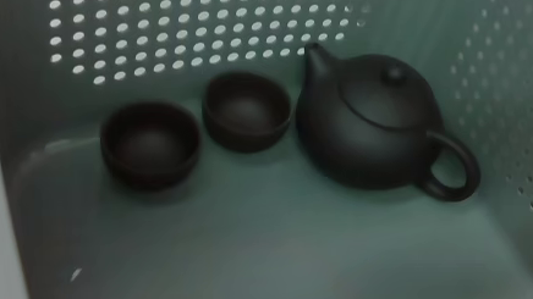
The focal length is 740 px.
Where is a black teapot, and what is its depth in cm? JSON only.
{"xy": [367, 115], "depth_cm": 38.9}
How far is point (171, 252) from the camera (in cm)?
35.3
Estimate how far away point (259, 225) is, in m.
0.375
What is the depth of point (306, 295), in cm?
35.5
